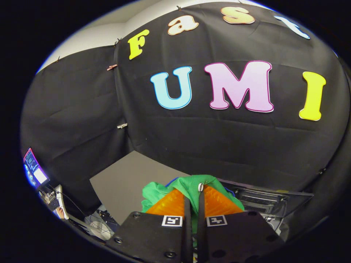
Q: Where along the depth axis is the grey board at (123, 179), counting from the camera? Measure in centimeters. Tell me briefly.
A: Roughly 46.9 centimeters from the viewpoint.
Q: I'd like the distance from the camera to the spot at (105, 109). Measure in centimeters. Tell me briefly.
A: Around 102.8 centimeters.
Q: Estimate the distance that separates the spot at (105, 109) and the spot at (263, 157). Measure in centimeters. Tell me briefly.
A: Roughly 145.6 centimeters in a straight line.
